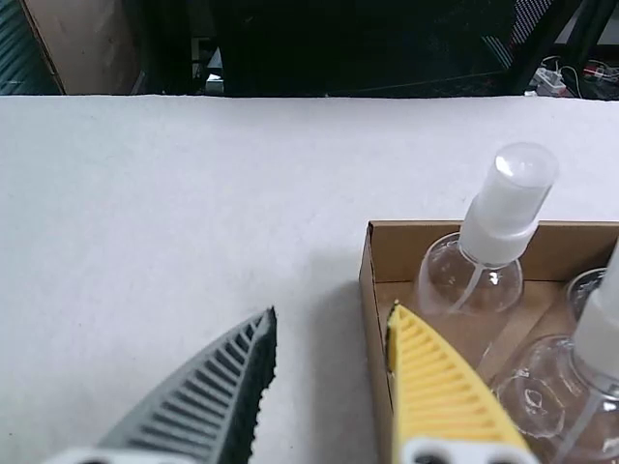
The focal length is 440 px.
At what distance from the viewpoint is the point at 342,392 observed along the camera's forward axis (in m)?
0.24

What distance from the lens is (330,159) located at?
389 mm

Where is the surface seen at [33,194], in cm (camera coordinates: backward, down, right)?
(-34.9, -3.1, -22.1)

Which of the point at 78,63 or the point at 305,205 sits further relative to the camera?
the point at 78,63

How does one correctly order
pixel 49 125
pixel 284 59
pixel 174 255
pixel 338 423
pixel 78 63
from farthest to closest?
pixel 78 63, pixel 284 59, pixel 49 125, pixel 174 255, pixel 338 423

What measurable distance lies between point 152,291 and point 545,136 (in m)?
0.38

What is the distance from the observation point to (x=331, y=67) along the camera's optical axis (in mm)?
630

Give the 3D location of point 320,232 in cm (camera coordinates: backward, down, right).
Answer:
(-32.8, -0.1, 0.7)

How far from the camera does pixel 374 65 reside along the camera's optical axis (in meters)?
0.63

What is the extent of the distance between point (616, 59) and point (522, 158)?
2.49 metres

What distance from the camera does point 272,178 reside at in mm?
370

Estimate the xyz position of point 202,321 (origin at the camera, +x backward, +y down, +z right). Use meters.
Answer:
(-0.275, 0.055, -0.068)

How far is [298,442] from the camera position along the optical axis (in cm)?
22.7

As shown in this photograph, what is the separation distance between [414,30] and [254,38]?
218 millimetres

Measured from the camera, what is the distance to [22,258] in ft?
1.00

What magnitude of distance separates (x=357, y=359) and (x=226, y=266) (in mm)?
111

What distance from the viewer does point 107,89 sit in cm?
128.0

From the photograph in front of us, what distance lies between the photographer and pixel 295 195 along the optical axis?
0.35m

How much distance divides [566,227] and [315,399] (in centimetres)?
18.3

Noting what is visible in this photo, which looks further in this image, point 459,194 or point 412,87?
point 412,87

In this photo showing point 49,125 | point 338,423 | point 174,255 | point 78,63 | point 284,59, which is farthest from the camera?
point 78,63

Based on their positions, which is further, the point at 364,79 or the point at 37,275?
the point at 364,79

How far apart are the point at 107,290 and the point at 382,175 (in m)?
0.23
